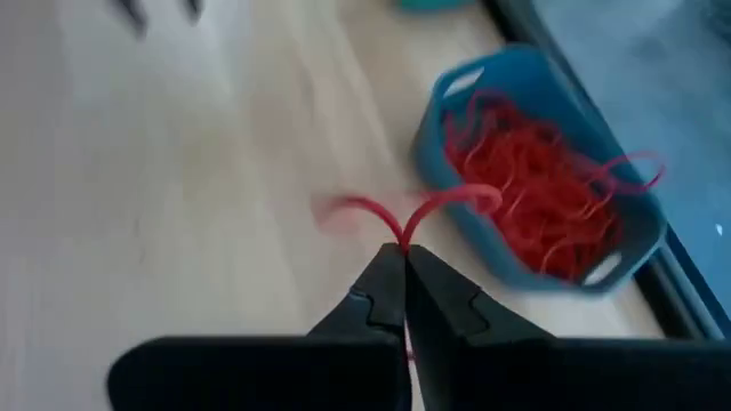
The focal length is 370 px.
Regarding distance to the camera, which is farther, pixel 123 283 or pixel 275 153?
pixel 275 153

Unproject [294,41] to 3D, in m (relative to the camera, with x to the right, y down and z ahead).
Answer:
(-0.054, -0.126, 0.283)

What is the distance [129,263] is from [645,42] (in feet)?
7.806

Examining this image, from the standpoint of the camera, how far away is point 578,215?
0.240 m

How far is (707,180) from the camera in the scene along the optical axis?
1576 millimetres

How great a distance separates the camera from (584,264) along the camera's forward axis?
23.1cm

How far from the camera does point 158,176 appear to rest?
0.223m

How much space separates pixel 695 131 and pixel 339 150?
2.095m

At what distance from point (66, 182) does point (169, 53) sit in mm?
108

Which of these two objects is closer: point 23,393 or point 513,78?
point 23,393

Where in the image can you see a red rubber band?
(417, 217)

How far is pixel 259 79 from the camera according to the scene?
26.4 cm

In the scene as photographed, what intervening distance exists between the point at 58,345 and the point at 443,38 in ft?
1.109

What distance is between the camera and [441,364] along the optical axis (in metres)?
0.072

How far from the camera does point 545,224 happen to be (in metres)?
0.235

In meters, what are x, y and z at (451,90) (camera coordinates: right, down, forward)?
(0.059, -0.078, 0.250)

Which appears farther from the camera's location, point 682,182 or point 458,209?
point 682,182

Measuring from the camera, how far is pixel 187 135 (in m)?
0.236
